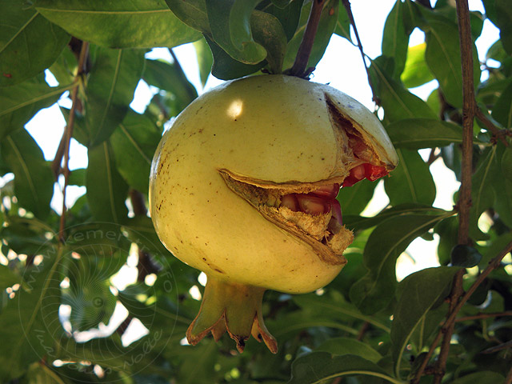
Measured across, the pomegranate near (262, 193) comes to 91 millimeters.
From the thin twig near (70, 136) to the pomegranate near (262, 193) it is 158 millimeters.
The thin twig near (70, 136) is approximately 4 millimeters in width.
